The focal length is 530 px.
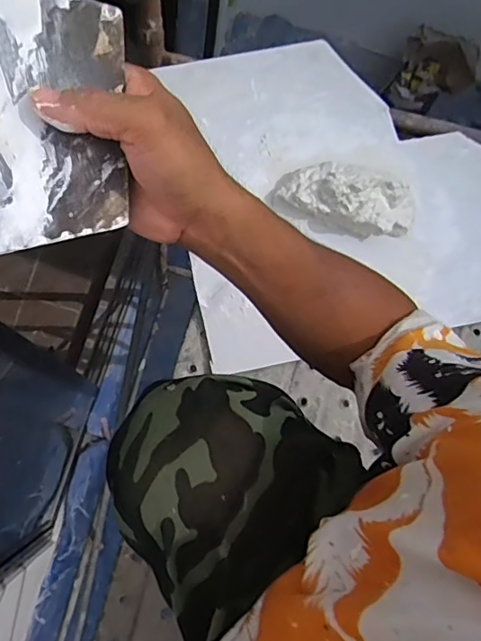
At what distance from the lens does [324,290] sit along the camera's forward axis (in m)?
0.37

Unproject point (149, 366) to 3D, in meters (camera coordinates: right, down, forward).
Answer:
(-0.380, 0.180, 2.132)

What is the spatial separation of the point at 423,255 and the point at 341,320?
469 mm

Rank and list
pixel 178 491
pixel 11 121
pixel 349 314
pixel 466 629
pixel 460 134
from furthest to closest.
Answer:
pixel 460 134 > pixel 349 314 > pixel 178 491 > pixel 11 121 > pixel 466 629

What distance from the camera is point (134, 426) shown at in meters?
0.33

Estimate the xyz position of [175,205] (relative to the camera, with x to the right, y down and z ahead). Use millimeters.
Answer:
(-37, -64, 284)

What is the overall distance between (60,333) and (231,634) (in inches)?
104.05

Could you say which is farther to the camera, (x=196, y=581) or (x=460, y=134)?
(x=460, y=134)

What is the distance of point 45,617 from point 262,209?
103.84 inches

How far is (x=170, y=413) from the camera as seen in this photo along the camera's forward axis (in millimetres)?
320

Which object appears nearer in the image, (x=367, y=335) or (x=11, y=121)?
(x=11, y=121)

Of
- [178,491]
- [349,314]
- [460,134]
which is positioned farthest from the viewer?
[460,134]

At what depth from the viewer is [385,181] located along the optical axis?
2.507 feet

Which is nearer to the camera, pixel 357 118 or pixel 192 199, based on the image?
pixel 192 199

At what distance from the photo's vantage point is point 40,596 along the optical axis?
238.1cm

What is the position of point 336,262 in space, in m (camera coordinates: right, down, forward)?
(0.069, -0.044, 0.397)

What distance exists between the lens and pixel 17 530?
238.0cm

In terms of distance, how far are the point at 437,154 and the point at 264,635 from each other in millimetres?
753

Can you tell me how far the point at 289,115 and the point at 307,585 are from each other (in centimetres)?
71.1

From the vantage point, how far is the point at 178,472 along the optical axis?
0.29 meters

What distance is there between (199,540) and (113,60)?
0.27m

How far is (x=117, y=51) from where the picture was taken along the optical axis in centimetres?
27.0

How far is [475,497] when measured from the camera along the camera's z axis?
230 millimetres
